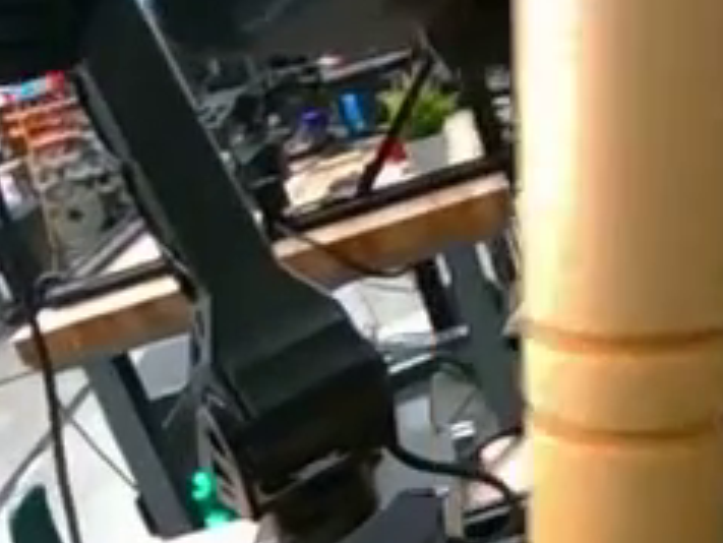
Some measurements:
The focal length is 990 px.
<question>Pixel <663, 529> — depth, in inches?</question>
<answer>3.0 inches</answer>
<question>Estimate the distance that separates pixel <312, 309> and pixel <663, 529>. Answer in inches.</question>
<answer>15.6 inches</answer>
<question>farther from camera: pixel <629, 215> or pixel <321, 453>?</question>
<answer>pixel <321, 453></answer>
